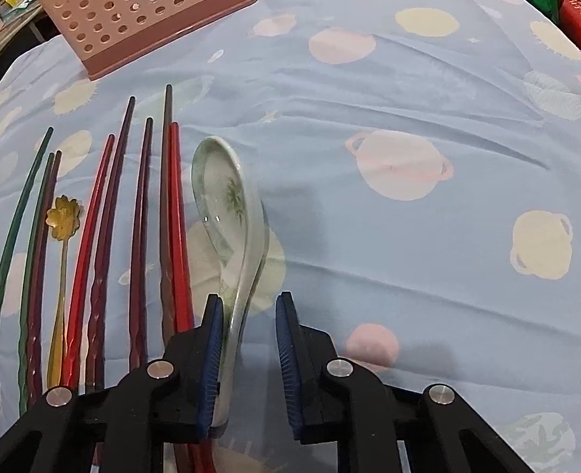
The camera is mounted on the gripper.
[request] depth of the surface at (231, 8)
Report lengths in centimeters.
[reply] 26.3 cm.
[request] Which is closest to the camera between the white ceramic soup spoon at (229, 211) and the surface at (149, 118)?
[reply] The white ceramic soup spoon at (229, 211).
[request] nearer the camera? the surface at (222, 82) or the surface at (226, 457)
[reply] The surface at (226, 457).
